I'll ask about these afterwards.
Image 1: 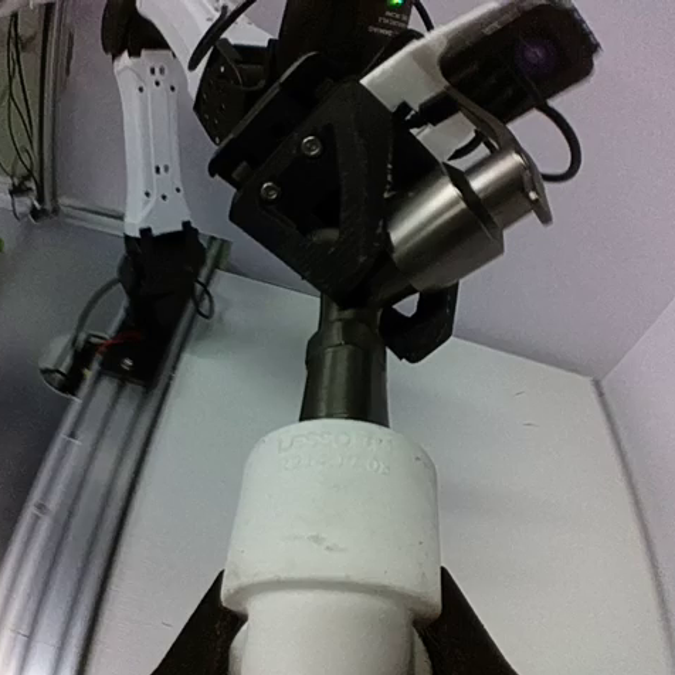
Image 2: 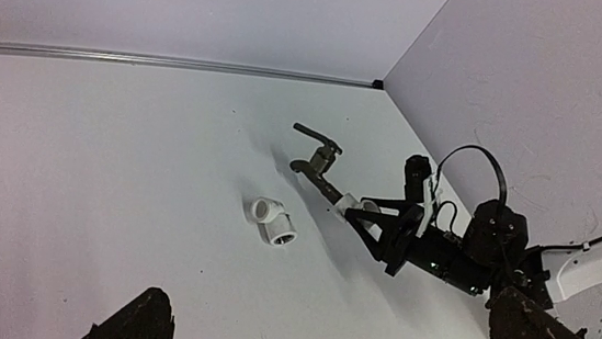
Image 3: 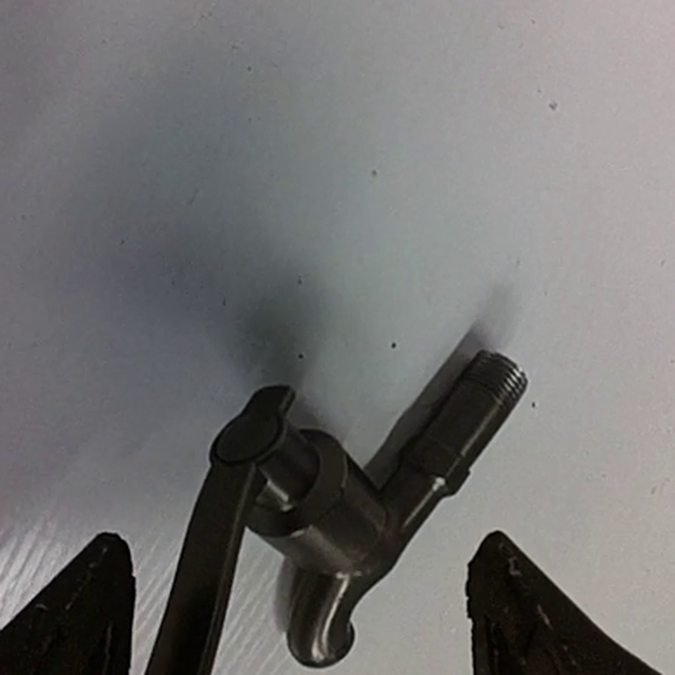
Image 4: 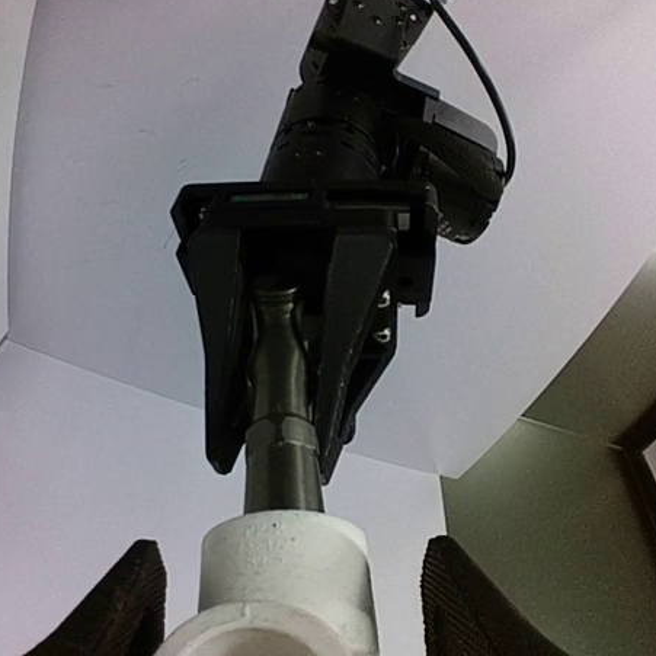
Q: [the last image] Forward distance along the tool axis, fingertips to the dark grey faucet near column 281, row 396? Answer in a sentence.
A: I'd say 2.0 inches.
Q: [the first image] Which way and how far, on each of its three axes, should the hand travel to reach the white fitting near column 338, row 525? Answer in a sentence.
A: I'd say 0.1 inches left, 1.4 inches up and 0.5 inches back.
